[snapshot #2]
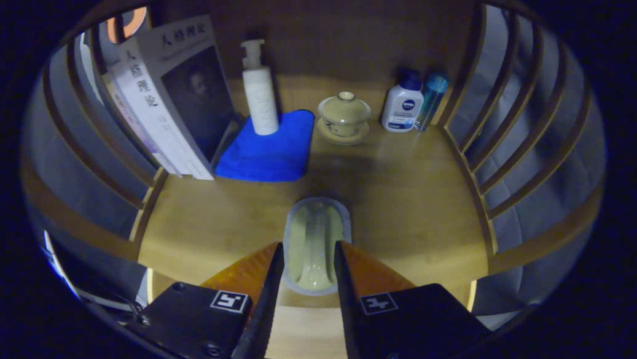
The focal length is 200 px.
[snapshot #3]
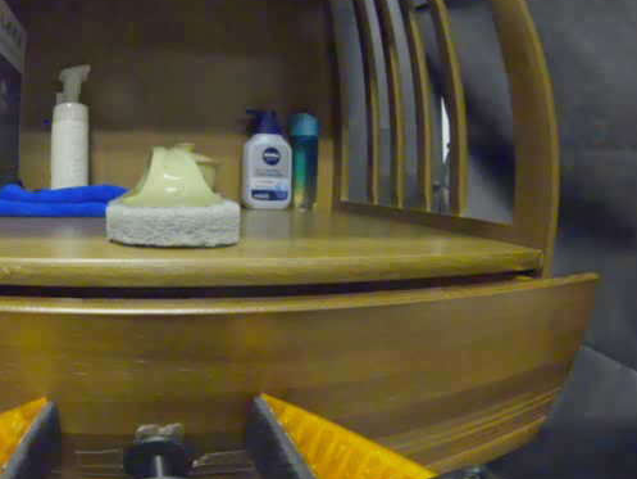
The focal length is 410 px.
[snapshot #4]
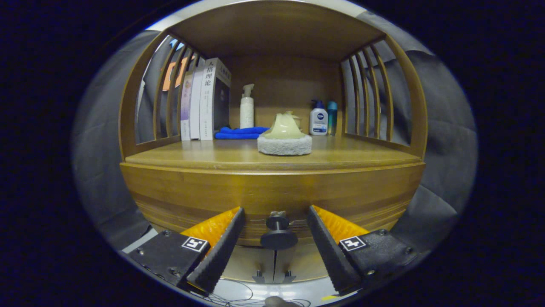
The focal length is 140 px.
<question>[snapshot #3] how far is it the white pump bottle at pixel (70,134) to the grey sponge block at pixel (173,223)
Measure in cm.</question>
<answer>30.7 cm.</answer>
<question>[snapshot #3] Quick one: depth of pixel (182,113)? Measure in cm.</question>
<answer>47.2 cm.</answer>
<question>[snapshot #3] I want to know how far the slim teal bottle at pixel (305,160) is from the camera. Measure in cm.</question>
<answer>52.9 cm.</answer>
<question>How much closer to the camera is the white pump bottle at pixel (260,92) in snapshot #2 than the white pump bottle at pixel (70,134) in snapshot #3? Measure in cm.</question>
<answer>12.2 cm.</answer>
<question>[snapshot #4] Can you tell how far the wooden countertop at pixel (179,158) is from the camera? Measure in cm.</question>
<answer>13.7 cm.</answer>
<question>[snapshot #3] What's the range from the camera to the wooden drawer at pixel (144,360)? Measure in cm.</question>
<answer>12.9 cm.</answer>
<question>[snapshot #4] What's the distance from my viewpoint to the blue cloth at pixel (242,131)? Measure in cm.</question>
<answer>32.7 cm.</answer>
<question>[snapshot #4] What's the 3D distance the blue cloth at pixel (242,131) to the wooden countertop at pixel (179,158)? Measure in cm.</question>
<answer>20.8 cm.</answer>
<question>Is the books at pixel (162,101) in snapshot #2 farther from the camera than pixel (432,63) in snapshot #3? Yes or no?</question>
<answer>No.</answer>
